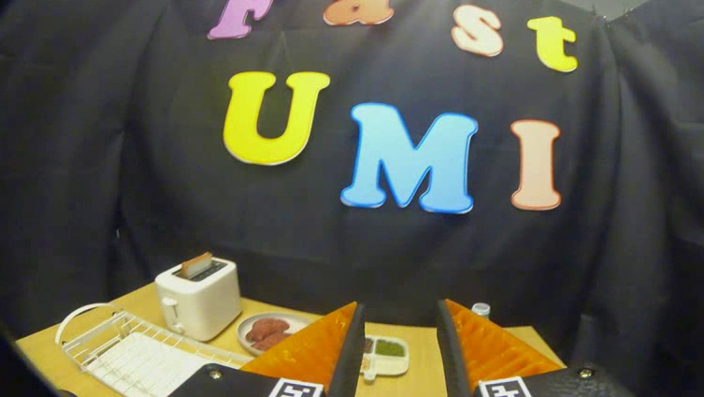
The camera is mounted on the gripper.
Question: What's the depth of point x=373, y=108 in this frame, in millimeters? Digits only.
Answer: 787

Question: Give the 3D distance separating the boxy white toaster @ x=199, y=297 and the small pale tray @ x=389, y=354. Report lengths in millimeters. Digits only.
Answer: 438

Question: Check: the small pale tray @ x=389, y=354 nearer than 1200 mm to camera?
Answer: yes

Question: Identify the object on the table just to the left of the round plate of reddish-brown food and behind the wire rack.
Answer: It is a white toaster with a slice of bread sticking out of the top.

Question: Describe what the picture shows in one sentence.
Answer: Two orange gripper fingers reach toward a light wooden table holding a white toaster, a wire rack and some food, with colourful letters on a dark cloth behind it.

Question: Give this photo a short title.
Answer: Gripper facing a breakfast table

